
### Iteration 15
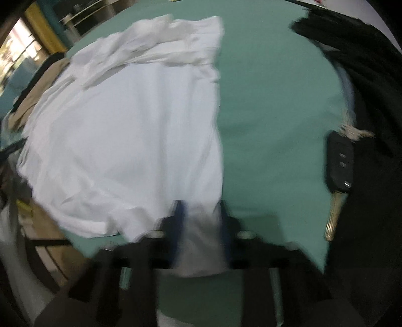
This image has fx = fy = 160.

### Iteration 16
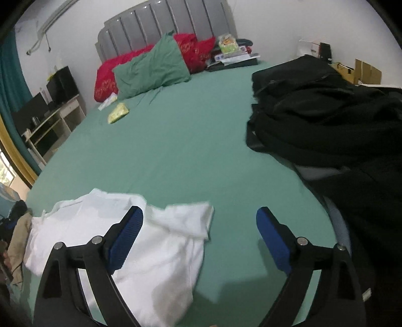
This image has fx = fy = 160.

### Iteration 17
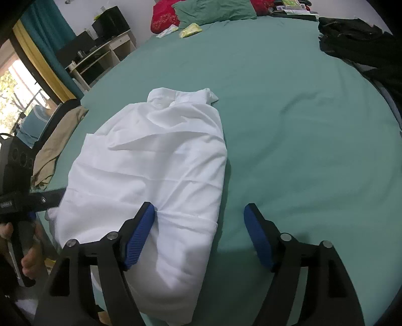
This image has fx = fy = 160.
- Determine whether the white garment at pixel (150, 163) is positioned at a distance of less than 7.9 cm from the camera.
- nope
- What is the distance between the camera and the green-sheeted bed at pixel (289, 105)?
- Approximately 15.4 cm.
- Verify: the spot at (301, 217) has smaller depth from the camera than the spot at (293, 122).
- yep
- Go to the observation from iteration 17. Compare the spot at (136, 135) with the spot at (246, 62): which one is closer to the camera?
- The spot at (136, 135) is in front.
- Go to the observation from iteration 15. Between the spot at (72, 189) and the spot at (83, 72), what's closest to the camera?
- The spot at (72, 189), it seems.
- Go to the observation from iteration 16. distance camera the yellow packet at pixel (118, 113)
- 63.2 cm from the camera.
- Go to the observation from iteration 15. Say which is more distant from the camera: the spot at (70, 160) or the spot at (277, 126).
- the spot at (70, 160)
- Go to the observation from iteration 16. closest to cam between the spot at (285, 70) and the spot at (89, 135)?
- The spot at (285, 70) is nearer the lens.
